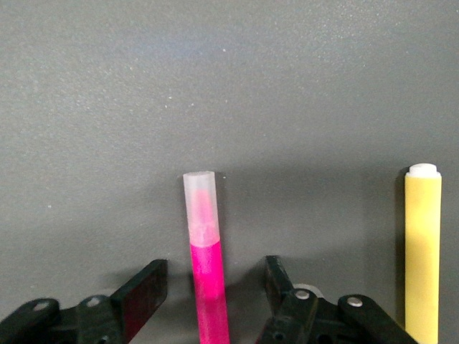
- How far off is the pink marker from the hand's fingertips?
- About 1.2 in.
